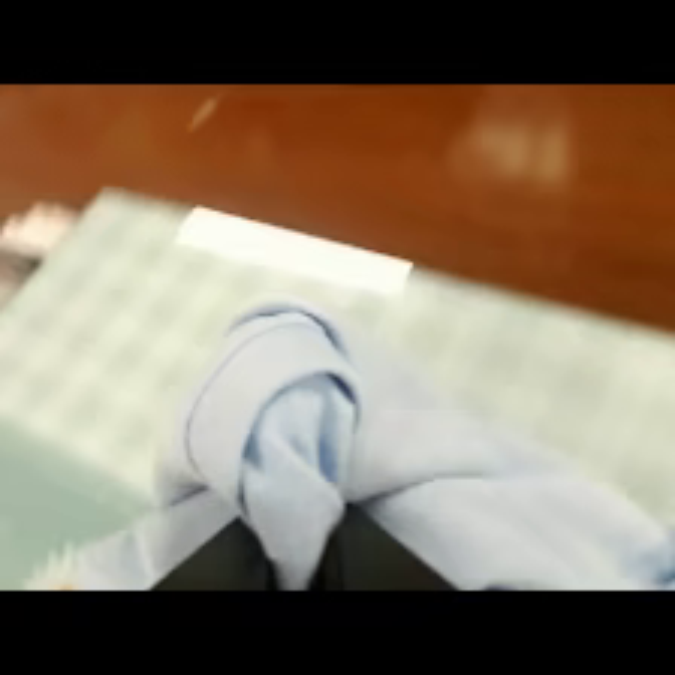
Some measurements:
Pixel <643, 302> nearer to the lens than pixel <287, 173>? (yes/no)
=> Yes
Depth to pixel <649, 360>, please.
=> Around 62.5 centimetres
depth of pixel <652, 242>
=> Around 69.2 centimetres
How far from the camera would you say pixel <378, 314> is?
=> Around 74.1 centimetres
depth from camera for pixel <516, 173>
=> Around 77.4 centimetres
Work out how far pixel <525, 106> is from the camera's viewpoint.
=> Around 81.8 centimetres
